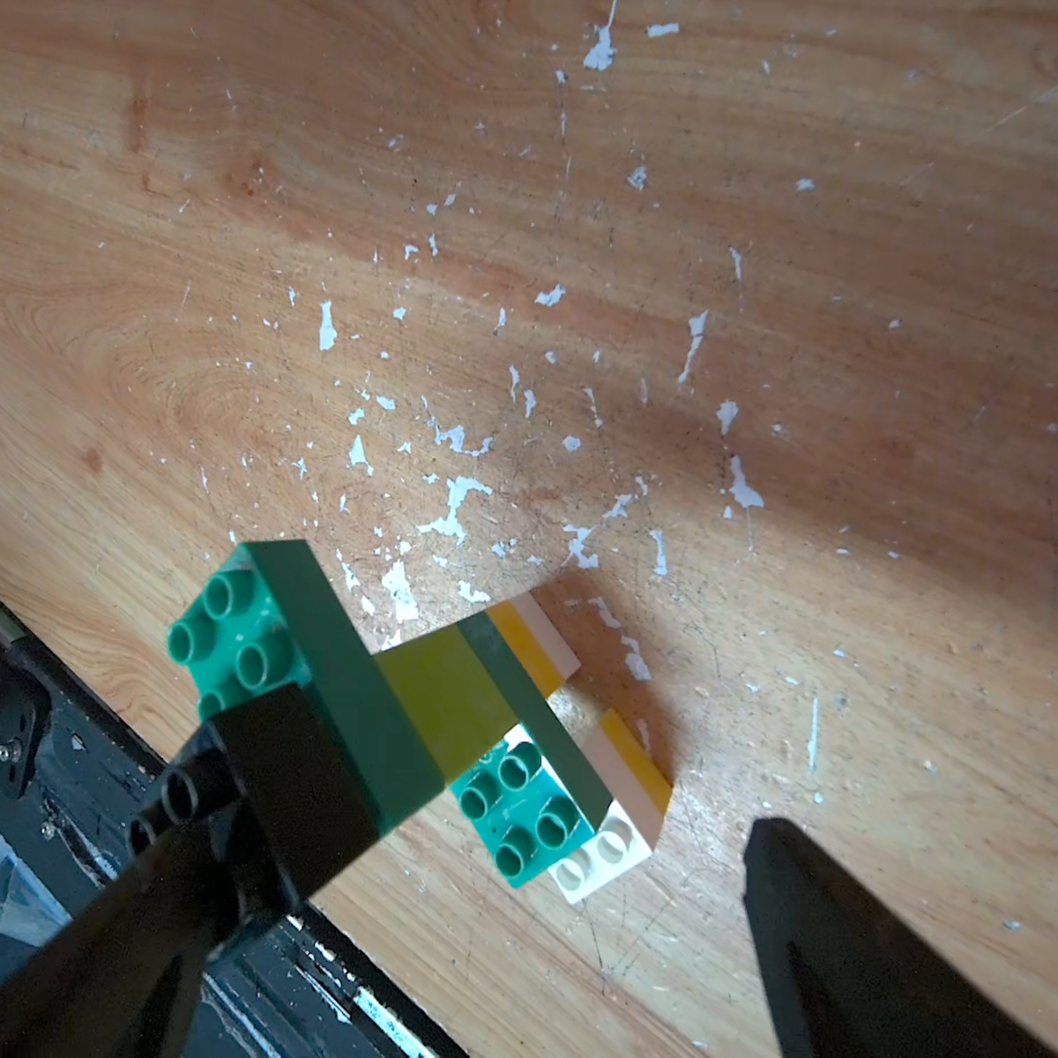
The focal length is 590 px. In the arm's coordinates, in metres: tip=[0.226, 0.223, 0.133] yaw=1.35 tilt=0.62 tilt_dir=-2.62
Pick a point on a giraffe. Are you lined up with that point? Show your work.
Giraffe: pixel (448, 707)
Spot straight below the gripper: (638, 669)
Error right in the image ≈ -0.030 m
Error up in the image ≈ 0.006 m (as if seen from straight overhead; perspective puts the point's pixel below the landing spot)
Image right, in the arm's axes = (cos(yaw), sin(yaw)) = (cos(1.35), sin(1.35)) = (0.219, 0.976)
Image up, in the arm's axes = (-sin(yaw), cos(yaw)) = (-0.976, 0.219)
Move = error right * image right + error up * image up = -0.030 * (0.219, 0.976) + 0.006 * (-0.976, 0.219) = (-0.012, -0.028) m
Goal = tip + move = (0.226, 0.223) + (-0.012, -0.028) = (0.214, 0.195) m
Length of the move = sqrt((-0.012)^2 + (-0.028)^2) = 0.030 m
Lined up (within 0.02 m)? 0.030 >= 0.02, so no
